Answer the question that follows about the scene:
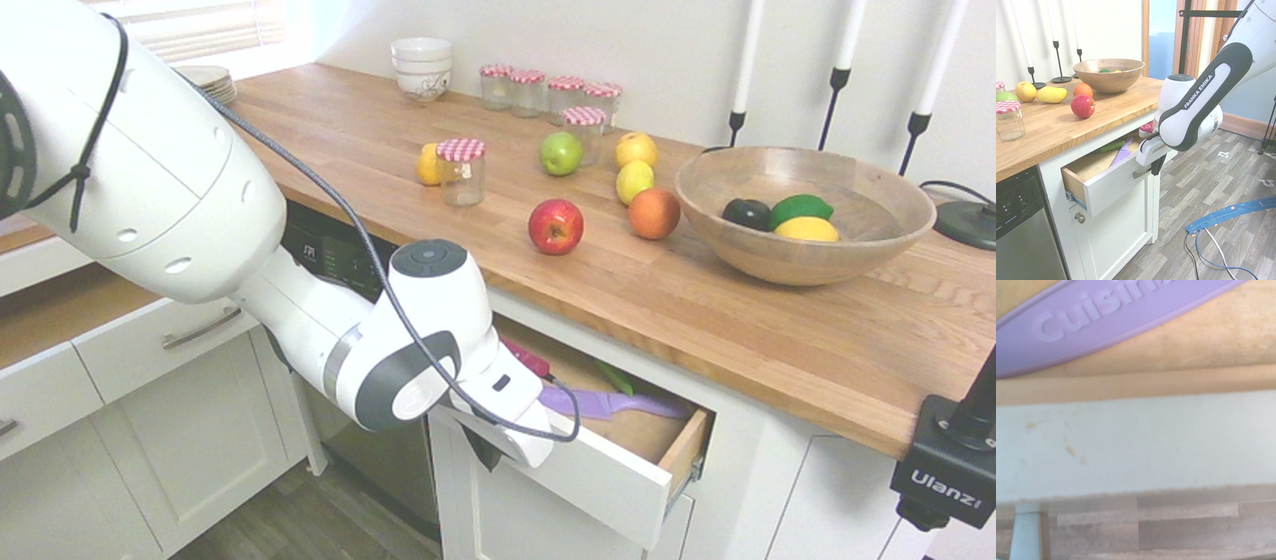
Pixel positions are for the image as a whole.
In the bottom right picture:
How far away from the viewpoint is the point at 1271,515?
0.854 m

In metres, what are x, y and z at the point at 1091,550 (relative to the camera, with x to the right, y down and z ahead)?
(-0.103, 0.307, 0.838)

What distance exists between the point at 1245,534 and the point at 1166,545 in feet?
0.619

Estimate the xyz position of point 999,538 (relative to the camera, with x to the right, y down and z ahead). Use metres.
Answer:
(-0.320, 0.279, 0.848)

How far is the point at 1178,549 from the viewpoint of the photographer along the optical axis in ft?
2.746

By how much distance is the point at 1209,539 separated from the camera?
0.842 m

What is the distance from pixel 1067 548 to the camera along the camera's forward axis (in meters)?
0.841

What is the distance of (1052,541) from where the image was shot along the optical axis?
2.773 ft

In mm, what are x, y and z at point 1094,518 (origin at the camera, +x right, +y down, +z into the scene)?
(-100, 236, 857)

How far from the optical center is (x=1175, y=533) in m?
0.846

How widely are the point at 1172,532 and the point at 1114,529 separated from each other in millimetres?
139

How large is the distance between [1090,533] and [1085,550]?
38mm

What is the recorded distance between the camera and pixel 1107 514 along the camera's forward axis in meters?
0.858

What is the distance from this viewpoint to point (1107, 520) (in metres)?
0.856

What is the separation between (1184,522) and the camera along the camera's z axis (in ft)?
2.797
